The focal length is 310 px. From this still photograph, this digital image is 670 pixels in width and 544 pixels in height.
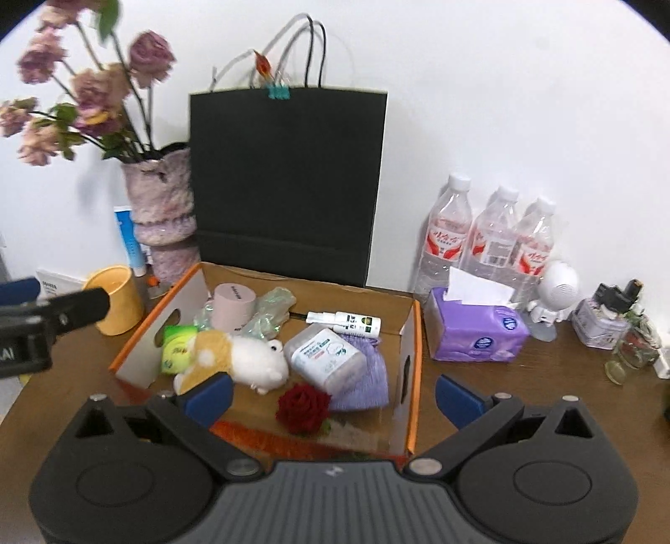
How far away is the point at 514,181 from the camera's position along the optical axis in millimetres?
398

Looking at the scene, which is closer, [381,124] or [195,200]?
[381,124]

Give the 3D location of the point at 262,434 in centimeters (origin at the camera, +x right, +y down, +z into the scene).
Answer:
(-6.5, 11.9, 25.7)

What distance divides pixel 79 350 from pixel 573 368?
828mm

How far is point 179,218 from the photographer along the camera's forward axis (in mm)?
444

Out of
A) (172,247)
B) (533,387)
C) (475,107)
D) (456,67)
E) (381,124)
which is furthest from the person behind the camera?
(172,247)

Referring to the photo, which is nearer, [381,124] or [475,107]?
[381,124]

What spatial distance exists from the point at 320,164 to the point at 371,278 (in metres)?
0.269

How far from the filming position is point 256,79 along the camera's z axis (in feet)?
1.214

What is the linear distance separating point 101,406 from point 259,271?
1.258 ft

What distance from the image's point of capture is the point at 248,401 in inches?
13.69

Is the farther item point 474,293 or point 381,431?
point 474,293

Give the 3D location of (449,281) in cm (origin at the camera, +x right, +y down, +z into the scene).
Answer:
(16.2, -2.9, 42.1)

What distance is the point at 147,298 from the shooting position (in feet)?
1.603

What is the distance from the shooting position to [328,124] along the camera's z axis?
304mm

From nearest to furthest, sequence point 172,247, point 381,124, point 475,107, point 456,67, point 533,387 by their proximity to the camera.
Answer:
point 381,124, point 456,67, point 475,107, point 533,387, point 172,247

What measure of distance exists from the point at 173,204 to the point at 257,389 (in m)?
0.311

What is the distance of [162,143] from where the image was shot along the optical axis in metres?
0.460

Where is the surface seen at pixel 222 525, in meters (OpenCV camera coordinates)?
(-0.018, 0.036, 0.038)

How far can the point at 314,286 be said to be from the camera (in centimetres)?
43.1

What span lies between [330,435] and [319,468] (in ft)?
0.949

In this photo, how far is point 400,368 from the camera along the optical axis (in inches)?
15.52

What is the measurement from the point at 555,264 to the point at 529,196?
12.4 cm
